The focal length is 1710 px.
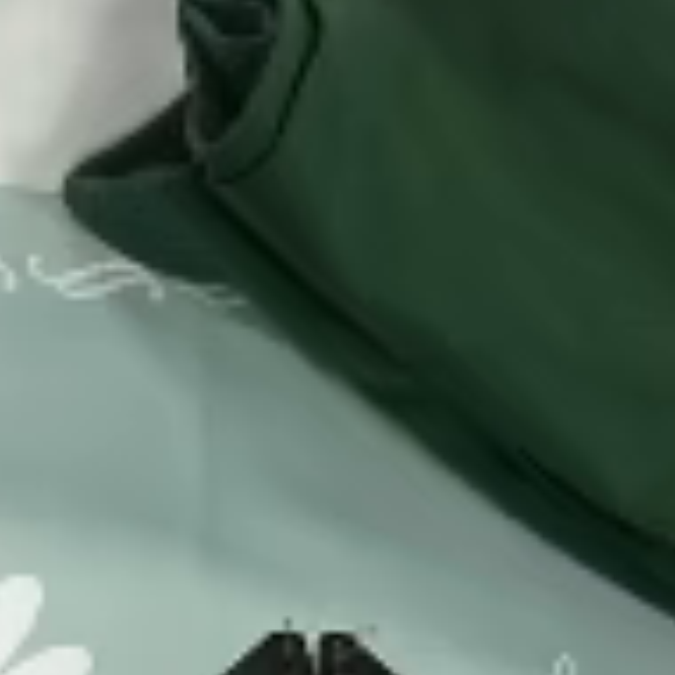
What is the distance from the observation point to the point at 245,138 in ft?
1.255

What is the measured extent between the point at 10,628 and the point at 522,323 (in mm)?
149

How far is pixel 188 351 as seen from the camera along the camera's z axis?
1.293 ft

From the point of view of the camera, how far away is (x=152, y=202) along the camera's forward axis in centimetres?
38.7

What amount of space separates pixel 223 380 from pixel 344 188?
5.3 centimetres

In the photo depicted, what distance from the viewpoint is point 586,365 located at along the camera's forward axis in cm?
43.8

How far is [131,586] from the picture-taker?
37.8 cm

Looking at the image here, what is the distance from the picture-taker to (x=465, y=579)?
42.5 centimetres

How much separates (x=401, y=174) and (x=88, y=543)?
0.117 metres

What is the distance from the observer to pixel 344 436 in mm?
413

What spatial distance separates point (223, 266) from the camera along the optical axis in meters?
0.400

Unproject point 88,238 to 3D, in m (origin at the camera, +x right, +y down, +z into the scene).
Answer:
(-0.056, -0.022, 0.386)

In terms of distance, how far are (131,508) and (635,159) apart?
0.545ft

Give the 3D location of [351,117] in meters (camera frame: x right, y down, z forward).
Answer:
(0.003, -0.052, 0.405)

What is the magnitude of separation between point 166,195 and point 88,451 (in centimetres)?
6.0

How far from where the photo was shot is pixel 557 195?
0.441 m

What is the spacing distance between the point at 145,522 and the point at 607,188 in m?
0.154

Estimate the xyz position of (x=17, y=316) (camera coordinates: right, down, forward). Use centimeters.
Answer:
(-7.0, -0.5, 37.4)
